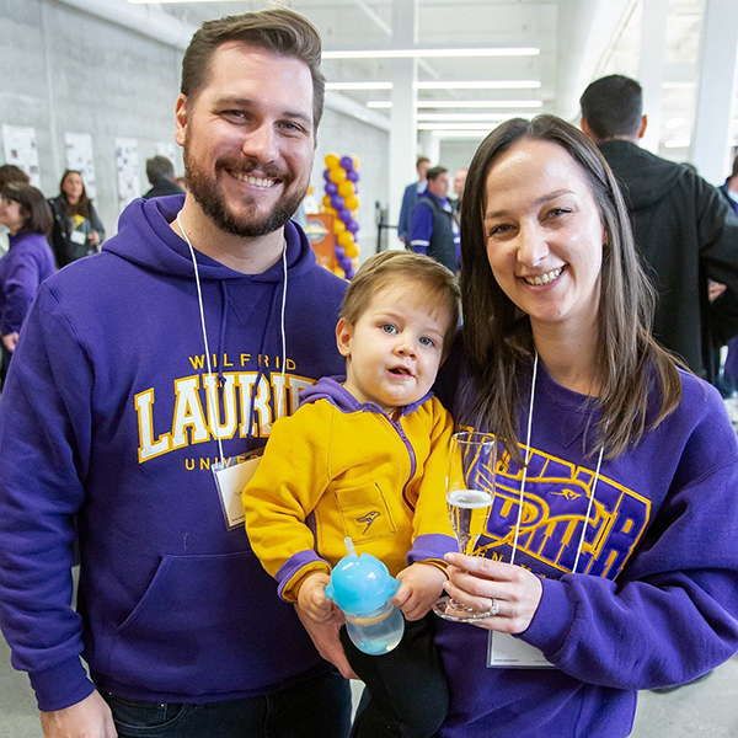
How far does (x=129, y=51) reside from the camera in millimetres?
9508

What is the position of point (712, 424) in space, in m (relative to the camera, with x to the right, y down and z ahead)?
(0.57, 0.09, 1.19)

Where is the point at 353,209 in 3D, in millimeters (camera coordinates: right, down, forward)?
(-209, -2162, 9727)

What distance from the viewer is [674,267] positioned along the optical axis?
8.80 feet

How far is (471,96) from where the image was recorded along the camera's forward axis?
67.9ft

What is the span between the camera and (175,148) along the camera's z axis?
10883 mm

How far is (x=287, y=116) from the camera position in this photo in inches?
54.5

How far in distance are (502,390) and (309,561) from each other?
0.46 metres

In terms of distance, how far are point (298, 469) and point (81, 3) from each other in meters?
8.65

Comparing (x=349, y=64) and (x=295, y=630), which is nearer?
(x=295, y=630)

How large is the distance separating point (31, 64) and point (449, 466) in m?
8.32

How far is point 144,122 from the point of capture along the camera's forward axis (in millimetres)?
9914

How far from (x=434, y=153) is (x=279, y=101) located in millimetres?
26613

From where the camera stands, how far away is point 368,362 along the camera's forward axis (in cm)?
140

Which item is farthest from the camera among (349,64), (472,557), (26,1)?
(349,64)

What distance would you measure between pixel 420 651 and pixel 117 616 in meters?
0.58

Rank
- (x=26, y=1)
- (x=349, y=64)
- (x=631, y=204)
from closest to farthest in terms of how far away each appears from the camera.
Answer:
1. (x=631, y=204)
2. (x=26, y=1)
3. (x=349, y=64)

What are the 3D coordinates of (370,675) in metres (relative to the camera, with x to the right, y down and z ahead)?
(0.00, 0.53, 1.23)

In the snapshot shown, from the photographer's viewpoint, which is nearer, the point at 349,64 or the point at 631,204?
the point at 631,204

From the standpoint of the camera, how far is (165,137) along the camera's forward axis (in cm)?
1052

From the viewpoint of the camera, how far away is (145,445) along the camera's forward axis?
51.8 inches

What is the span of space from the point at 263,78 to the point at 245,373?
22.2 inches

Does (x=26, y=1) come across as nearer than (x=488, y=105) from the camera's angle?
Yes
